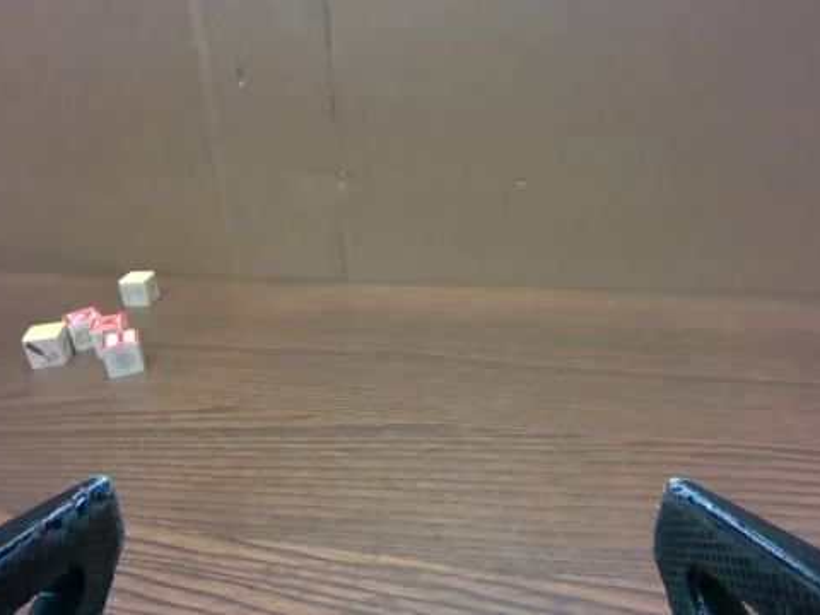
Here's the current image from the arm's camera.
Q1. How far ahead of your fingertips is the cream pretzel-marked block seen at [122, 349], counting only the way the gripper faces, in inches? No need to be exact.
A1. 14 inches

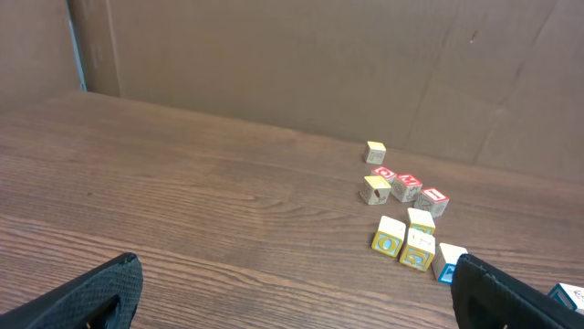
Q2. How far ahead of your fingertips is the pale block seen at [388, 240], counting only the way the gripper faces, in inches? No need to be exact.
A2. 8 inches

